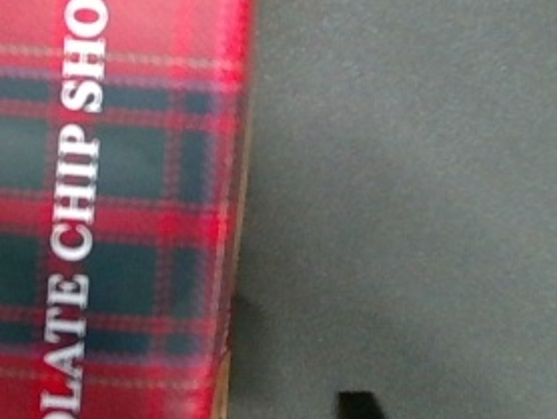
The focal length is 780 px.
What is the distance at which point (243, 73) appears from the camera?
0.08 metres

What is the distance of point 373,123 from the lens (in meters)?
0.17

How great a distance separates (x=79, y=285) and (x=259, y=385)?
0.10 m

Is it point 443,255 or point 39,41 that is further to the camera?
point 443,255

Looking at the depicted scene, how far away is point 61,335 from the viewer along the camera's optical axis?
3.38 inches

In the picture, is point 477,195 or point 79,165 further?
point 477,195

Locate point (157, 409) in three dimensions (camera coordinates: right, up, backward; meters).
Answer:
(-0.014, -0.022, -0.088)

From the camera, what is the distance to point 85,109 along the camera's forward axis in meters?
0.08

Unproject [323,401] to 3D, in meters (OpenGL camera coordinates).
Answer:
(0.009, -0.043, -0.180)

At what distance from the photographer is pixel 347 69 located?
167 millimetres

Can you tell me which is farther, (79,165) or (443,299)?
(443,299)

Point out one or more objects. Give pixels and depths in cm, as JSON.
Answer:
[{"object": "box", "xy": [63, 123], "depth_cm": 8.2}]

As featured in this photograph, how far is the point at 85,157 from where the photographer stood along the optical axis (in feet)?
0.27

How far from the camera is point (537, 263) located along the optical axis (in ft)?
0.59

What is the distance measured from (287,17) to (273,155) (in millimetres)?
30

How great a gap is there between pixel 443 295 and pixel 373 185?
2.9 centimetres

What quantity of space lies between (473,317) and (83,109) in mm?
121

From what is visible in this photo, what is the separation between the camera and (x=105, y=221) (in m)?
0.08
